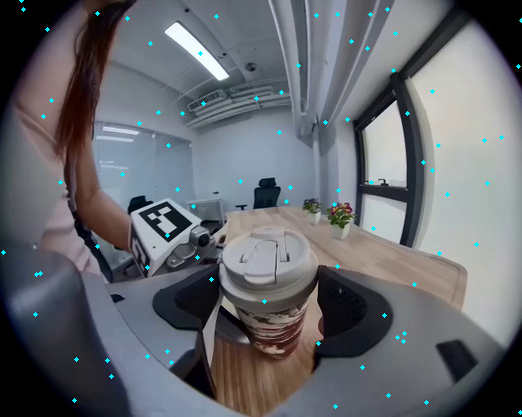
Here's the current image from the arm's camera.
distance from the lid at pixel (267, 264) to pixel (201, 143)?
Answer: The straight-line distance between the lid at pixel (267, 264) and pixel (201, 143) is 12.8 ft.
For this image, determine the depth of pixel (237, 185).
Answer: The camera sees pixel (237, 185) at a depth of 9.7 ft.
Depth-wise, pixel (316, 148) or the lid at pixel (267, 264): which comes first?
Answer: Between the lid at pixel (267, 264) and pixel (316, 148), the nearer to the camera turns out to be the lid at pixel (267, 264).
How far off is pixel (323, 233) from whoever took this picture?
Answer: By my estimate, pixel (323, 233) is 1.8 ft from the camera.
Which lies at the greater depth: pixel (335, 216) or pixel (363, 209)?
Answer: Comparing pixel (363, 209) and pixel (335, 216), the more distant object is pixel (363, 209).
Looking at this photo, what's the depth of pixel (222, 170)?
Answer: The camera sees pixel (222, 170) at a depth of 9.8 ft.
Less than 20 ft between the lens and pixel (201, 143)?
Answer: yep
